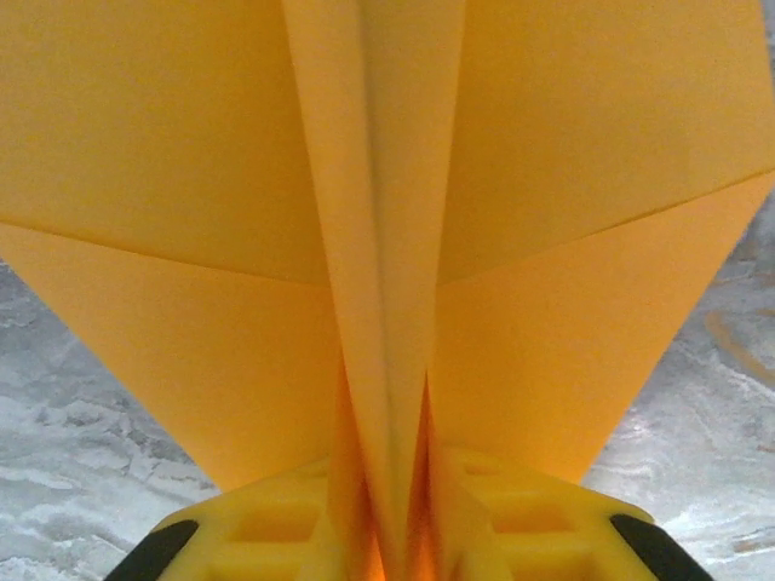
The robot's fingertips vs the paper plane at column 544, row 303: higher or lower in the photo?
lower
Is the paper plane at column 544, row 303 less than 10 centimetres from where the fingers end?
yes
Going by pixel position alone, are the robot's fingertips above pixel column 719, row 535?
yes
